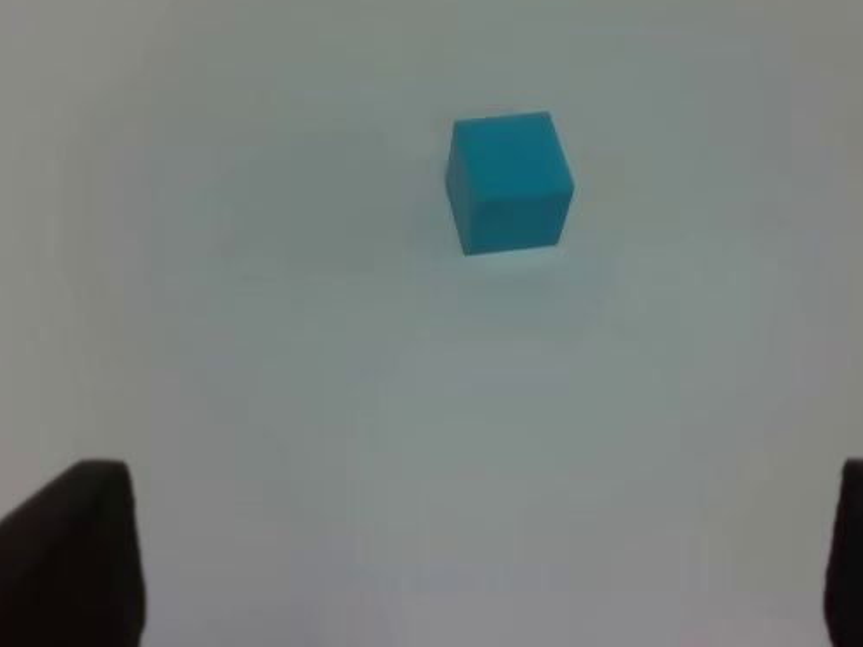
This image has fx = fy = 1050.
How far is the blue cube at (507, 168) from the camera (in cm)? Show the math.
Real size ~ 4.9 cm
Endpoints: (502, 117), (516, 249)
Size in the image = sqrt((516 - 502)**2 + (249 - 117)**2) = 133 px
Distance from the camera = focal length * real size / size in the image = 1050 * 4.9 / 133 = 38.7 cm
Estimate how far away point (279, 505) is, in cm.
32.6
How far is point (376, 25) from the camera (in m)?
0.460
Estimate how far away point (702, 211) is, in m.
0.420
